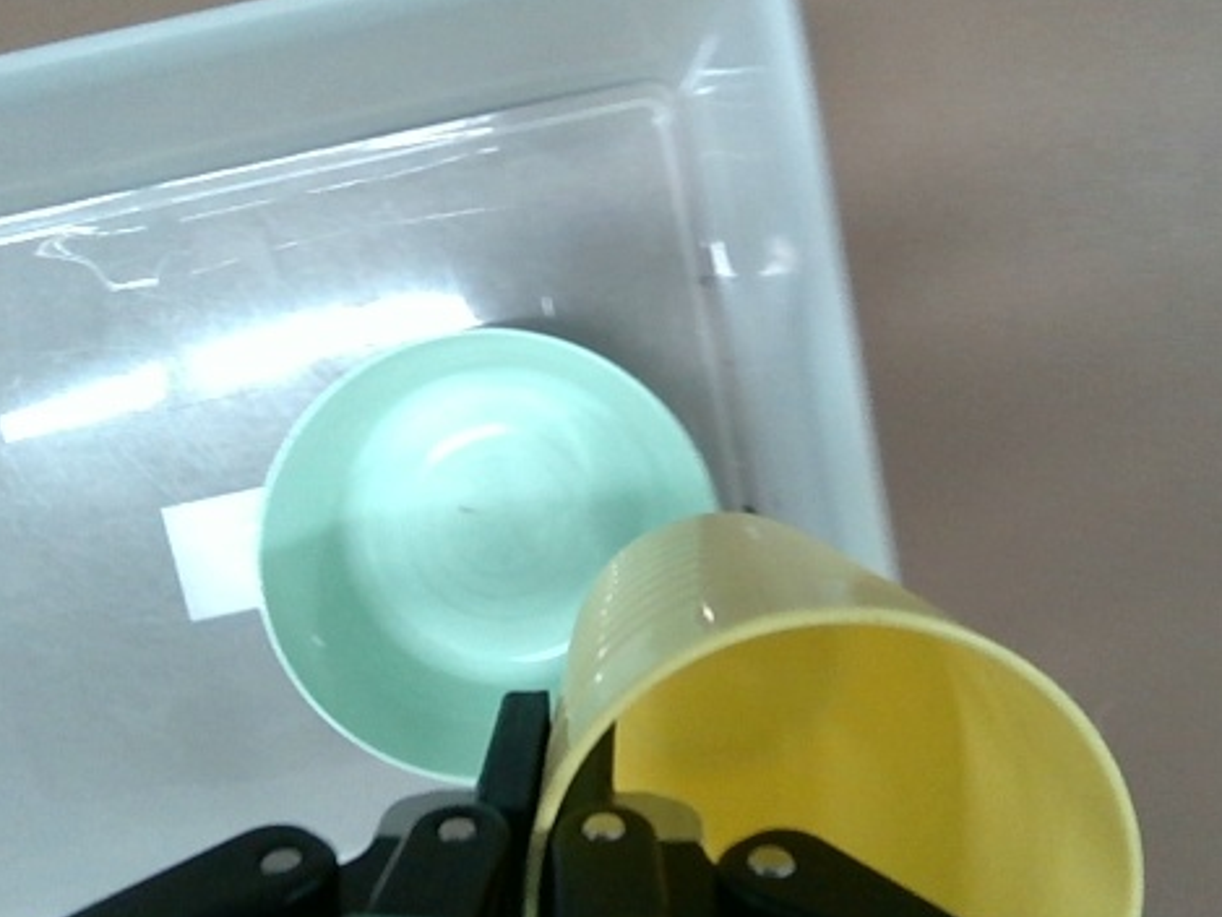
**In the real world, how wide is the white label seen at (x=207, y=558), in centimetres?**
2.5 centimetres

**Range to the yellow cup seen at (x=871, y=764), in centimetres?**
18.5 centimetres

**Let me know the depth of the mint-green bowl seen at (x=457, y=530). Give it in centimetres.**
30.4 centimetres

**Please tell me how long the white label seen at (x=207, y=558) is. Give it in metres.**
0.036 metres

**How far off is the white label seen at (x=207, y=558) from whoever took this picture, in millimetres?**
303 millimetres

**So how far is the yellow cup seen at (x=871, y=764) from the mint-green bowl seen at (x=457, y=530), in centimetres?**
15.5 centimetres

